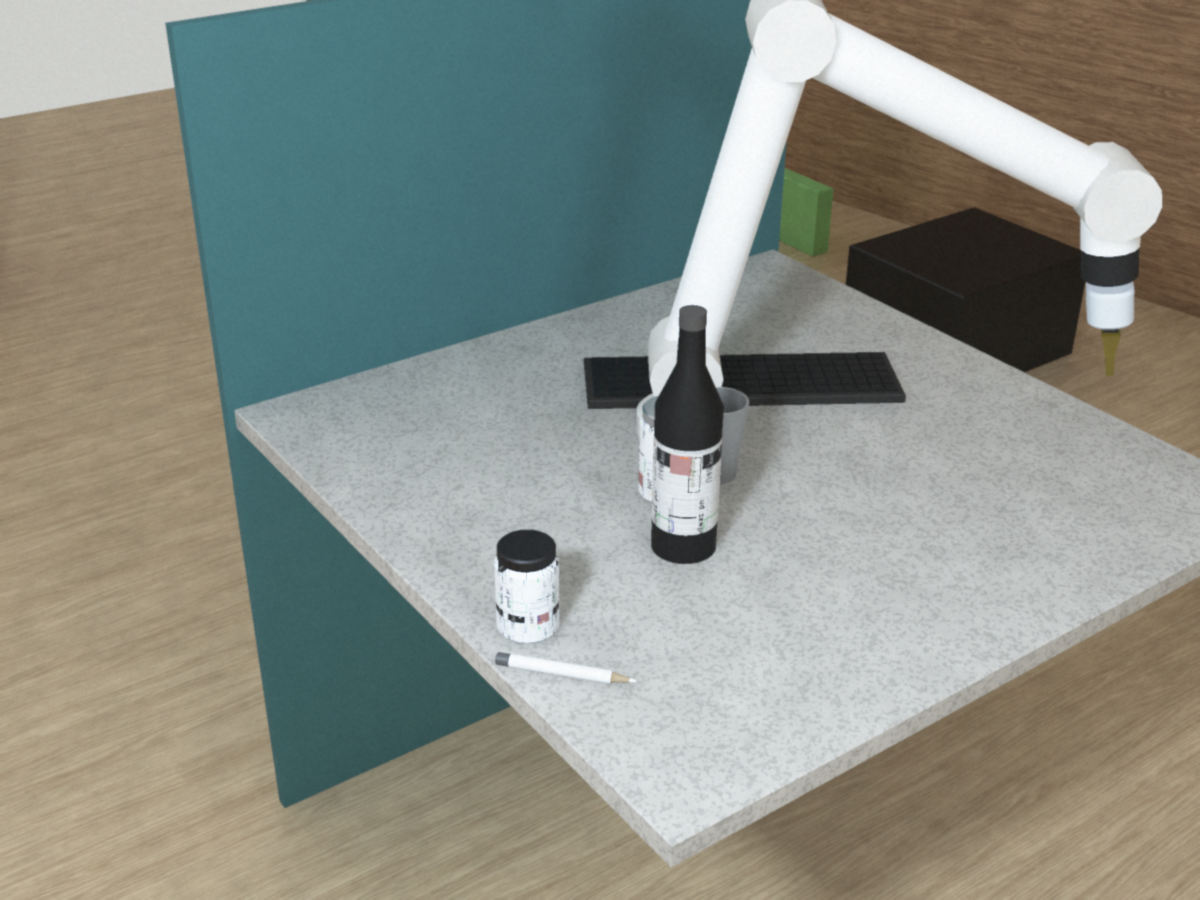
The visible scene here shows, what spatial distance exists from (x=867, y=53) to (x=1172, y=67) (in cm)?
242.9

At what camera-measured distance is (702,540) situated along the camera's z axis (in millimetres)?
1657

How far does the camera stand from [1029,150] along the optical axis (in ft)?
5.589

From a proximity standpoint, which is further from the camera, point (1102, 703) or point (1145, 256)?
point (1145, 256)

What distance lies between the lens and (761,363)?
6.751 ft

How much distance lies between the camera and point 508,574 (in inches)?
58.96

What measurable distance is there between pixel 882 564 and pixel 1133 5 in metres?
2.630

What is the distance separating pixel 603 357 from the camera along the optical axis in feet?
6.817

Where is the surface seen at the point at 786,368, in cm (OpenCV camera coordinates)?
(26.1, -11.4, 204.5)

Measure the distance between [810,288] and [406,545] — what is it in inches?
35.89

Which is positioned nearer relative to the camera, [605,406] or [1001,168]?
[1001,168]

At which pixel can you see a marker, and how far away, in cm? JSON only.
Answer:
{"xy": [560, 668], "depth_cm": 148.9}

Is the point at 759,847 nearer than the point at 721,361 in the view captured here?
No

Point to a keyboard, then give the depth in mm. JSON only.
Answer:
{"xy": [759, 379], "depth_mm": 2019}

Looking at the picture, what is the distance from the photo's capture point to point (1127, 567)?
5.466 ft

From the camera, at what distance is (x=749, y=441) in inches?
75.00

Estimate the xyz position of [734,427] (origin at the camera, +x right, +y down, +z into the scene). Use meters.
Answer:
(0.163, -0.027, 1.768)

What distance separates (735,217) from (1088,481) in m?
0.556

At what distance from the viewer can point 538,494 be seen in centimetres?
179.3
